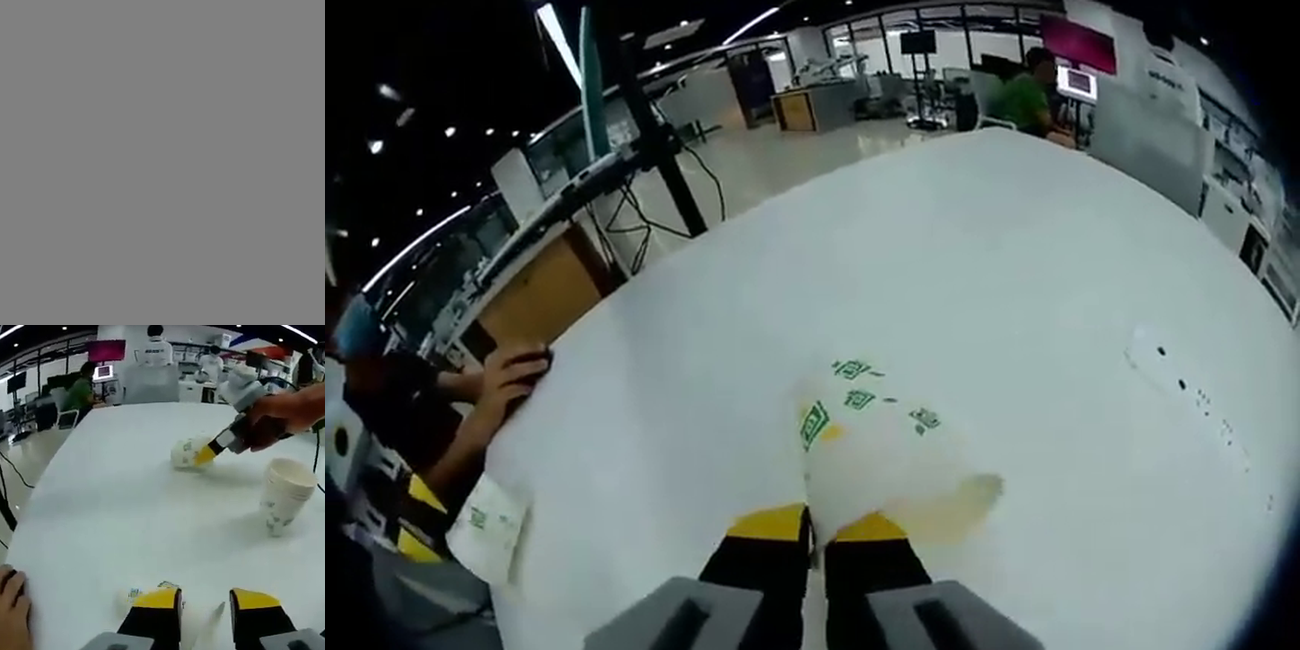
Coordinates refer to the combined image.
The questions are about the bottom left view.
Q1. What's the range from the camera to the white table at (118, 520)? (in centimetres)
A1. 30.3 centimetres

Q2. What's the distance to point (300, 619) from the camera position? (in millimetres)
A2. 139 millimetres

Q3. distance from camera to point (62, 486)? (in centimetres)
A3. 39.6 centimetres

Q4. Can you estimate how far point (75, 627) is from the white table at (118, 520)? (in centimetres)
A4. 18.0 centimetres

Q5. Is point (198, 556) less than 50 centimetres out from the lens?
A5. yep

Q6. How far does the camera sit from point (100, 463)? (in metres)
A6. 0.471 metres

